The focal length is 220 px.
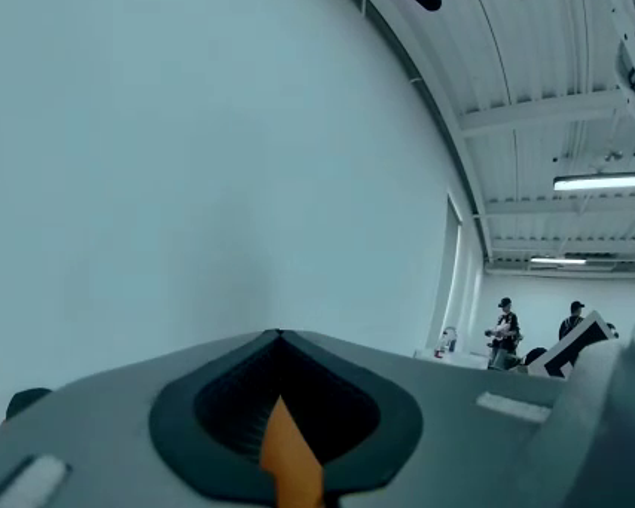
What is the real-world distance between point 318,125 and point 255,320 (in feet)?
2.182

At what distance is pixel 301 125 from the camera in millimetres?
649

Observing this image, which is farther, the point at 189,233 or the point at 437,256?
the point at 437,256

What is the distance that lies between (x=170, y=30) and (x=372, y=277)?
3.683ft

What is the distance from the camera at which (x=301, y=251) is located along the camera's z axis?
0.690 metres

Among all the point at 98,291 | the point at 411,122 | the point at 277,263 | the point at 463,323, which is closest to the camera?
the point at 98,291

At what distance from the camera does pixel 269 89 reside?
1.812ft

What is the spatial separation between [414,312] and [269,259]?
118.9 centimetres

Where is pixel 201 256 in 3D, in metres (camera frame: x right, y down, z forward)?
(-0.262, 0.010, 0.469)

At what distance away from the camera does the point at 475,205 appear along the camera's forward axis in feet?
9.875

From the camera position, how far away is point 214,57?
415 mm

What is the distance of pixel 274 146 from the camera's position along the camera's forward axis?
58.5 centimetres

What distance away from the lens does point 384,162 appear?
3.421 feet

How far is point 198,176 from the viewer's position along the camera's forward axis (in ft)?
1.450

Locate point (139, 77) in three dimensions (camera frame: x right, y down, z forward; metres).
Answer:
(-0.377, -0.381, 0.301)

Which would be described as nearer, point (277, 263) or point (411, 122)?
point (277, 263)

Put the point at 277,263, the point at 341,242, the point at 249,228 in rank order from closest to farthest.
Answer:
the point at 249,228 < the point at 277,263 < the point at 341,242

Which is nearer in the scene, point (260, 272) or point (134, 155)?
point (134, 155)

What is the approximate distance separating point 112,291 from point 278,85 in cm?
71.9

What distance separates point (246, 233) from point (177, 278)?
7.89 inches

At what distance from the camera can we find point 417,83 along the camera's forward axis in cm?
143.0

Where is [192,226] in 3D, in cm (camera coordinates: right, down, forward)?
(-27.6, -5.7, 44.7)

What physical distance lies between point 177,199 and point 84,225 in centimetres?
20.1
